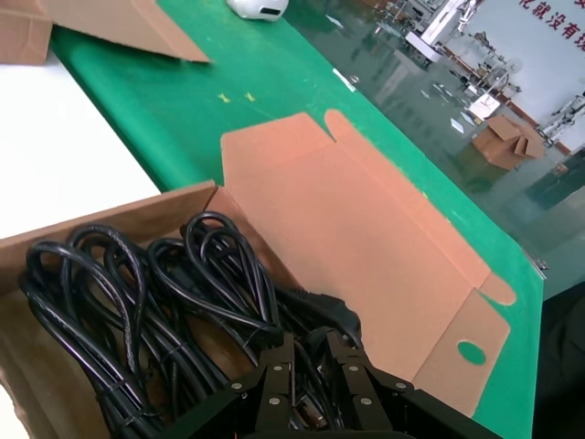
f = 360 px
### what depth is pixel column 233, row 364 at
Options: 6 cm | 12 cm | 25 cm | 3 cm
25 cm

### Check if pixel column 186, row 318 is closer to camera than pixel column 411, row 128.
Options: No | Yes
Yes

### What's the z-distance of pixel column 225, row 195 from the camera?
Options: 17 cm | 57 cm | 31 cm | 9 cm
31 cm

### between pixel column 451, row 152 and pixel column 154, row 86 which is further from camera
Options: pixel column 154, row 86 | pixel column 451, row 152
pixel column 451, row 152

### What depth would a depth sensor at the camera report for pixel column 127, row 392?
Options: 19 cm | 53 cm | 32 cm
19 cm

